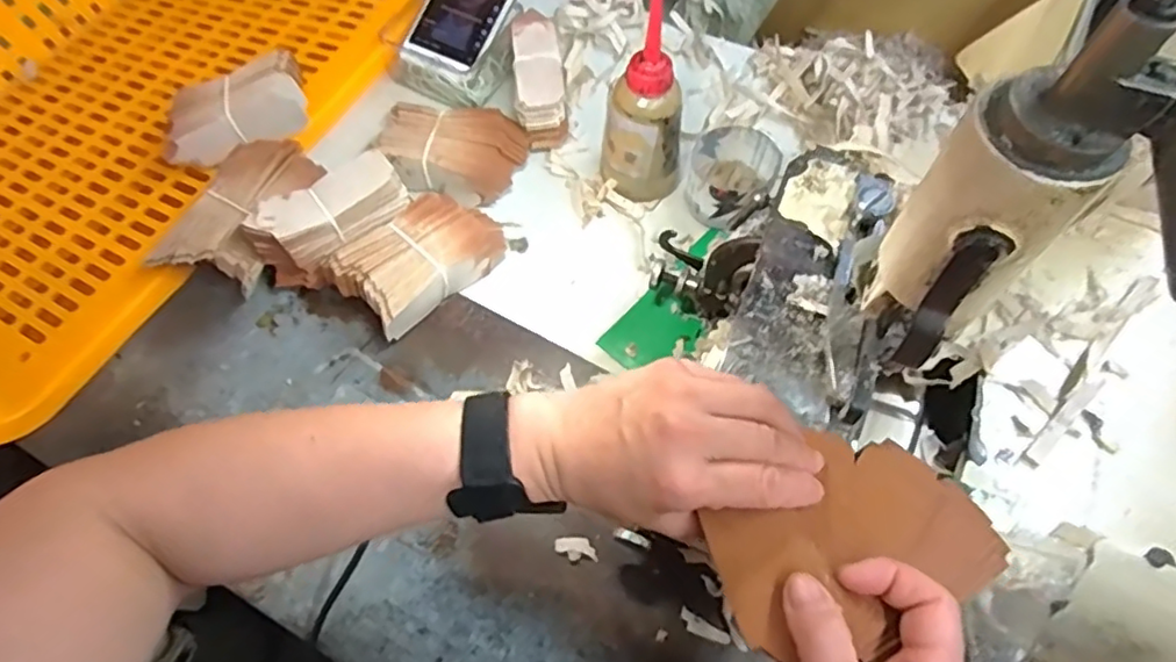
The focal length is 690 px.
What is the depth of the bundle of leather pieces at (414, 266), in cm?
52.8
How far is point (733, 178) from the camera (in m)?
0.538
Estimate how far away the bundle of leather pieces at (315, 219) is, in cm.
52.5
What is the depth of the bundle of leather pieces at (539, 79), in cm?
59.8
